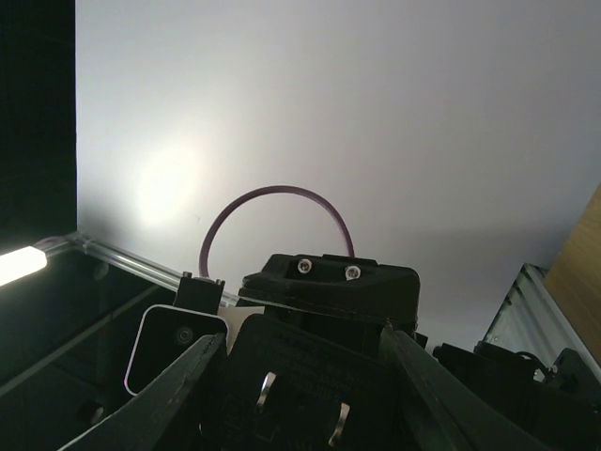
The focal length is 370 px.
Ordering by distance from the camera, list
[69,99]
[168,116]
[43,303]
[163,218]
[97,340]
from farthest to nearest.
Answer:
1. [97,340]
2. [43,303]
3. [69,99]
4. [163,218]
5. [168,116]

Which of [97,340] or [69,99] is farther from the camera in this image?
[97,340]

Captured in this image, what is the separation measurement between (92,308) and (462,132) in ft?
10.580

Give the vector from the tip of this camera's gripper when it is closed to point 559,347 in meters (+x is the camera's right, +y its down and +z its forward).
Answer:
(0.311, 0.113, 0.345)

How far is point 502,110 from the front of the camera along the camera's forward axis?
1.765 feet

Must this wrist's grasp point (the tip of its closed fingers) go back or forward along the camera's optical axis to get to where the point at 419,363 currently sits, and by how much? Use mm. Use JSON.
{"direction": "back", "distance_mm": 20}

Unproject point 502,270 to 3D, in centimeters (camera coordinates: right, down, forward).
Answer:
(33.9, 7.3, 61.5)

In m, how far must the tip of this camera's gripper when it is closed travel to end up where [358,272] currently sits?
0.082

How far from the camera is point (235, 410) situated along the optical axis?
0.084m

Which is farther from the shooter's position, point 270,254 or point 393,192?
point 270,254

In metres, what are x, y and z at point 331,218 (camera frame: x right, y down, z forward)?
(0.055, -0.016, 0.682)

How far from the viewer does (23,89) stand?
1.915m

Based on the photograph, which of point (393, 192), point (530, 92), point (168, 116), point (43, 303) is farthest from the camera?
point (43, 303)

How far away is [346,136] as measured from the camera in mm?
628

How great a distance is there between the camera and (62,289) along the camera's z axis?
106.34 inches

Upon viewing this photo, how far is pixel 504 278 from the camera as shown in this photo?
24.38 inches

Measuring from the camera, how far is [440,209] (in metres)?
0.615

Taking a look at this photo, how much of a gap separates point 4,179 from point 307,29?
2122 millimetres

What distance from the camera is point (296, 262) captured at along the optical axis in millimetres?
173

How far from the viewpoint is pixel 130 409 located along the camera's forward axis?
61 mm

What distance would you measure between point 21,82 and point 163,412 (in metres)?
2.459

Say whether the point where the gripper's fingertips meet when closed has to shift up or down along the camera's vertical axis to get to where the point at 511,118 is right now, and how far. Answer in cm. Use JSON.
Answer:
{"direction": "up", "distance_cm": 19.3}

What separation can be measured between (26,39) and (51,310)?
5.924 ft

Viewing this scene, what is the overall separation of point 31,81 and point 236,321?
7.832 feet

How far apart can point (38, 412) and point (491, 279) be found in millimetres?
3545

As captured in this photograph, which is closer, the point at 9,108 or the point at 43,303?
the point at 9,108

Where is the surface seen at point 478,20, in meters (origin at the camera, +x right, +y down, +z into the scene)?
(0.249, -0.292, 0.514)
